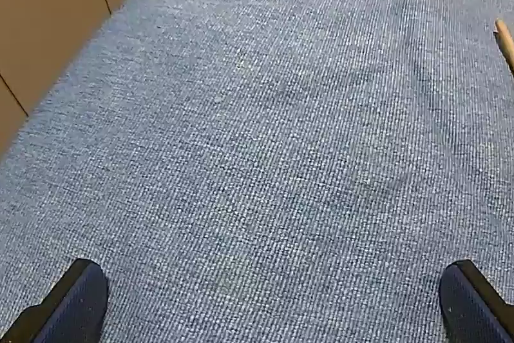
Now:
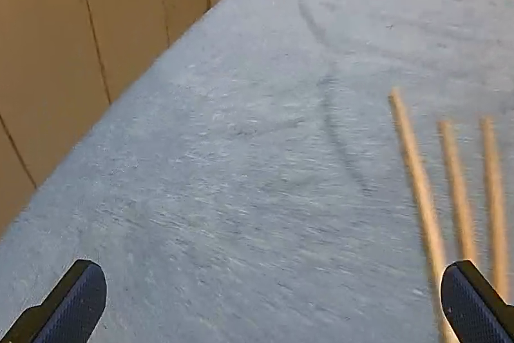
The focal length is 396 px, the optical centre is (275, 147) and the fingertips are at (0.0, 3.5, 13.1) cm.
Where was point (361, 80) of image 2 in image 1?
[450, 6]
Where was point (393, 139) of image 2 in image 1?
out of view
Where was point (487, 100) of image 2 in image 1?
out of view
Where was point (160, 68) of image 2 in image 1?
out of view
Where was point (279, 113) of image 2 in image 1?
[340, 58]
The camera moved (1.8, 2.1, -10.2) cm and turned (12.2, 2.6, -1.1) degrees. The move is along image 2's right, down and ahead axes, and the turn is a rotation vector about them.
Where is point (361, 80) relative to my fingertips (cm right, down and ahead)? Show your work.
Same point in image 1: (450, 6)
Lens distortion: too large to triangulate
Depth ≈ 30.6 cm
Right of the camera ≈ 6.8 cm
Down from the camera ≈ -5.3 cm
From the fingertips = (right, down, depth) − fingertips = (6.8, -5.3, 30.6) − (0.0, 3.5, 13.1) = (6.8, -8.8, 17.5) cm
Would the fingertips close on that exact spot? no
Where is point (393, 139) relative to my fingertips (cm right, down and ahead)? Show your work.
Same point in image 1: out of view, so can't triangulate
Depth ≈ 25.8 cm
Right of the camera ≈ 8.0 cm
Down from the camera ≈ -0.6 cm
From the fingertips = (right, down, depth) − fingertips = (8.0, -0.6, 25.8) − (0.0, 3.5, 13.1) = (8.0, -4.1, 12.7) cm
Would the fingertips close on that exact spot? no
